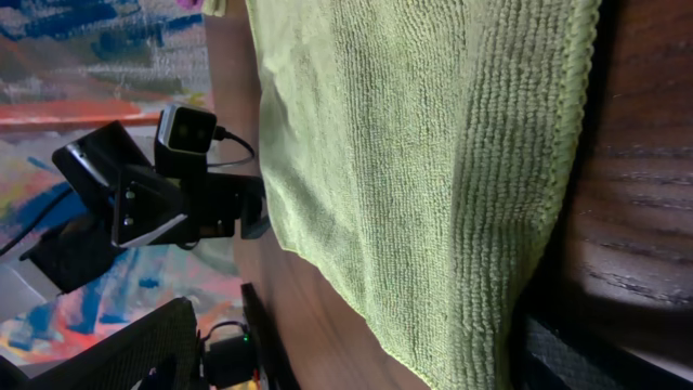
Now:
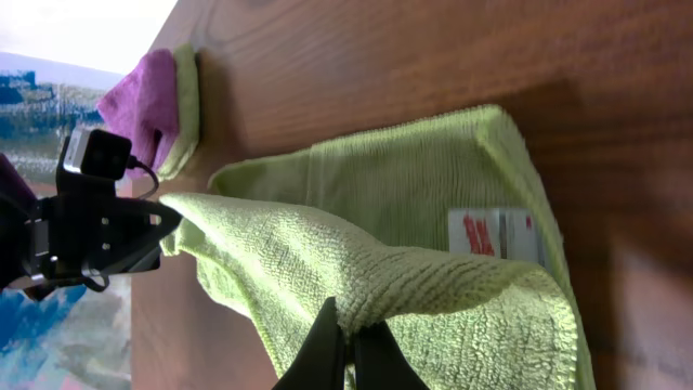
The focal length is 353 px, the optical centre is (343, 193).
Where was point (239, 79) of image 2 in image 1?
out of view
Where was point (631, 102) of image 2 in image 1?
out of view
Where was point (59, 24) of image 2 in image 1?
out of view
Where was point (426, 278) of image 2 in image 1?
moved
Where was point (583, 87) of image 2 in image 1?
out of view
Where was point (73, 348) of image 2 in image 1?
hidden
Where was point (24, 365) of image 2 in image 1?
hidden
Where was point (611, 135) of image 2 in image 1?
out of view
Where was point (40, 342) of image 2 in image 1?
hidden
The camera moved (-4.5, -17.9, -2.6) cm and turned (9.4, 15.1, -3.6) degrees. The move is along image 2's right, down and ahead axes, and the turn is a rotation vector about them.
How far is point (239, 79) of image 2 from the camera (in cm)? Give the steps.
Match in image 1: out of view, so can't triangulate
Depth by eye ≈ 32.5 cm
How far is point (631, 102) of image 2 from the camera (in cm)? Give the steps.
Match in image 1: out of view, so can't triangulate
Depth by eye ≈ 9.8 cm
